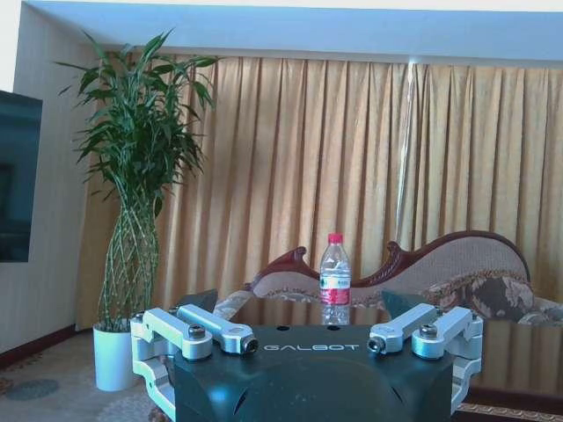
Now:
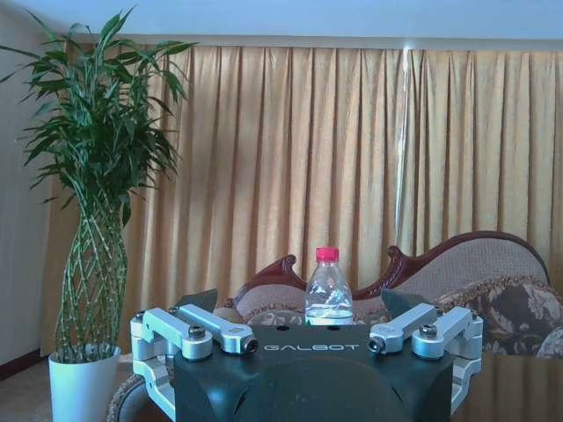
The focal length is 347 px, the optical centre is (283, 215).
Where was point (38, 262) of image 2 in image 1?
[75, 247]
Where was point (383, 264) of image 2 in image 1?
[384, 257]
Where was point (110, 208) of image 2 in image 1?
[146, 201]
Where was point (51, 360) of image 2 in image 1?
[95, 329]
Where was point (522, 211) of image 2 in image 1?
[513, 214]
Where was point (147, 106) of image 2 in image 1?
[179, 113]
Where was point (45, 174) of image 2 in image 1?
[94, 171]
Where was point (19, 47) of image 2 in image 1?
[67, 57]
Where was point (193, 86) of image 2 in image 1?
[216, 93]
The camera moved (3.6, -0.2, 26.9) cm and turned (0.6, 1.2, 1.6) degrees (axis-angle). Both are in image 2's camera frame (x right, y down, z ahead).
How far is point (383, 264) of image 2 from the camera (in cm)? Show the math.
Match in image 1: (384, 257)
Lens distortion: small
With the camera's turn undone = (384, 257) rotated by (-0.6, -1.2, -1.6) degrees = (377, 258)
Shift in x = 377 - 383 = -6 px, too small to triangulate
Estimated depth: about 233.6 cm
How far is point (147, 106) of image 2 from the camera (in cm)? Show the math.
Match in image 1: (179, 113)
Lens distortion: small
With the camera's turn undone = (179, 113) rotated by (-0.6, -1.2, -1.6) degrees = (169, 119)
Shift in x = 169 - 147 = 22 px
Pixels from centre = 169 - 283 = -114 px
Depth = (focal length * move right - pixels from centre * move ahead) / shift = (347 * 3.6 - (-114) * 26.9) / 22 = (1249.2 - (-3066.6)) / 22 = 4315.8 / 22 = 196.2 cm
